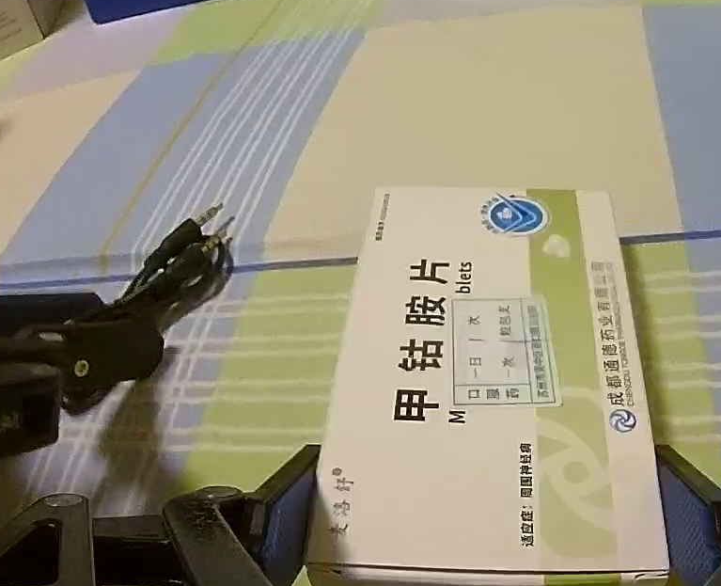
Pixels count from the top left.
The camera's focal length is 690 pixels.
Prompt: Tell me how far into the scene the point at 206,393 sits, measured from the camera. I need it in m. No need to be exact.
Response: About 0.22 m

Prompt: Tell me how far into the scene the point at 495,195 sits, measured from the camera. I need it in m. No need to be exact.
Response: About 0.18 m

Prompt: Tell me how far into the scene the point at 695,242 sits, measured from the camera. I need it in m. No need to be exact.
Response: About 0.20 m

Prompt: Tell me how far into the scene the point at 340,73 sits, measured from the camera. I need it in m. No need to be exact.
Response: About 0.33 m

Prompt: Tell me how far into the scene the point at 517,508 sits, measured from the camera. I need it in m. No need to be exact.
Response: About 0.12 m

